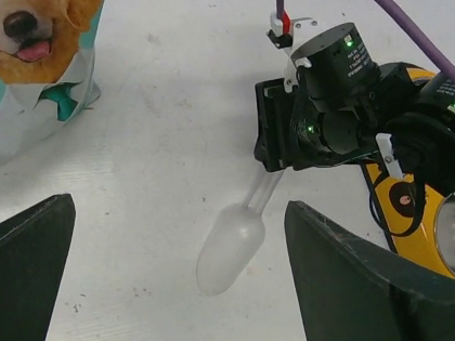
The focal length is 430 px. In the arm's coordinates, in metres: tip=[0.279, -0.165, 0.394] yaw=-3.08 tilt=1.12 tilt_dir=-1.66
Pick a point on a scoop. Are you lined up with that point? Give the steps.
Scoop: at (233, 243)
Going straight down, the gripper lands at: (98, 238)
Error right in the picture ≈ 0.171 m
Error up in the picture ≈ -0.004 m
Picture right, in the arm's axes = (cos(yaw), sin(yaw)) = (cos(-3.08), sin(-3.08)) = (-0.998, -0.062)
Picture up, in the arm's axes = (-sin(yaw), cos(yaw)) = (0.062, -0.998)
Move = error right × picture right + error up × picture up = 0.171 × (-0.998, -0.062) + (-0.004) × (0.062, -0.998) = (-0.171, -0.007) m
New position = tip + move = (0.279, -0.165) + (-0.171, -0.007) = (0.108, -0.172) m
Length of the move = √((-0.171)² + (-0.007)²) = 0.171 m
Lined up (within 0.02 m)? 0.171 ≥ 0.02, so no
